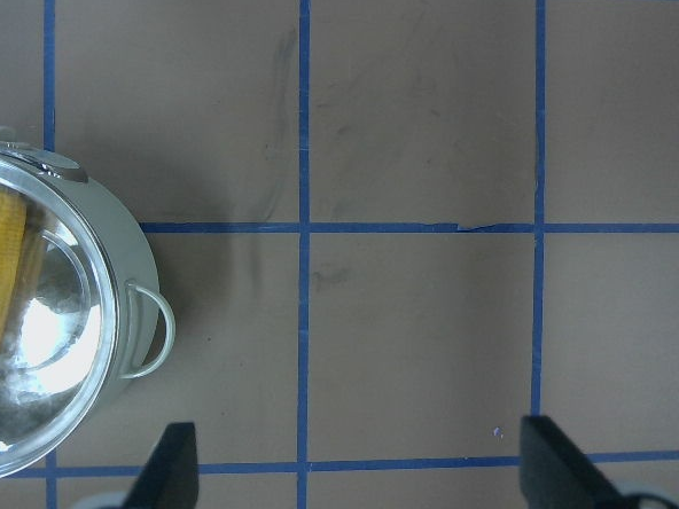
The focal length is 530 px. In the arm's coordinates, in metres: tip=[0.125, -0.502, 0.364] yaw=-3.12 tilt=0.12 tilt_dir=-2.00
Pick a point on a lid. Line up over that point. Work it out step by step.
Lid: pixel (30, 302)
Where the gripper would land: (308, 300)
Gap right in the image ≈ -0.244 m
Gap up in the image ≈ 0.010 m
Image right, in the arm's axes = (cos(yaw), sin(yaw)) = (cos(-3.12), sin(-3.12)) = (-1.000, -0.022)
Image up, in the arm's axes = (-sin(yaw), cos(yaw)) = (0.022, -1.000)
Move = gap right · image right + gap up · image up = -0.244 · (-1.000, -0.022) + 0.010 · (0.022, -1.000) = (0.244, -0.005) m
Goal = tip + move = (0.125, -0.502) + (0.244, -0.005) = (0.369, -0.507) m
Length of the move = √(0.244² + (-0.005)²) = 0.244 m
Lined up before moving (within 0.02 m)? 0.244 ≥ 0.02, so no
